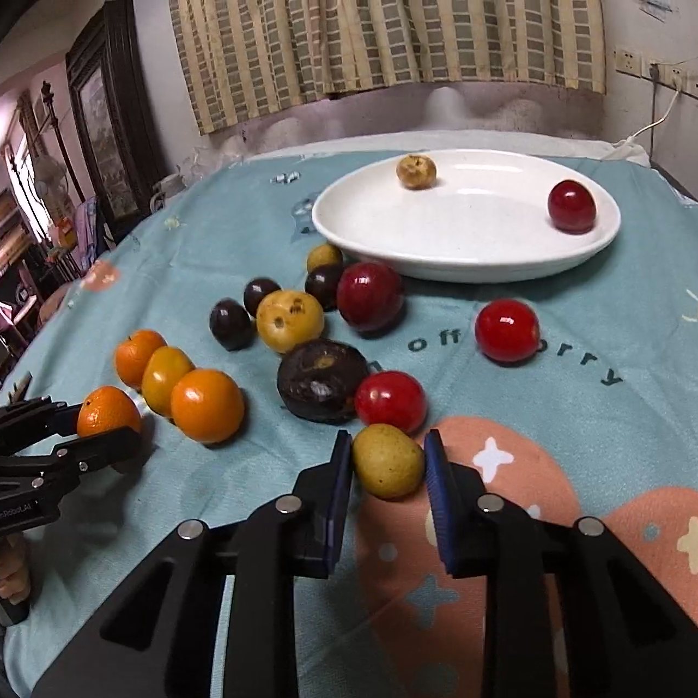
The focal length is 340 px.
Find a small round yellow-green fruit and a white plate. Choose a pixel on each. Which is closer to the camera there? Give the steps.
Small round yellow-green fruit: at (387, 461), depth ≈ 11.2 cm
White plate: at (481, 227), depth ≈ 25.1 cm
Comparison: 11.2 < 25.1
Closer to the camera: small round yellow-green fruit
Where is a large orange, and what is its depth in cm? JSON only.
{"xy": [205, 399], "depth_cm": 14.0}
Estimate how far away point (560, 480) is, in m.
0.114
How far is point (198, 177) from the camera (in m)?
0.921
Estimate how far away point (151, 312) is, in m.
0.256
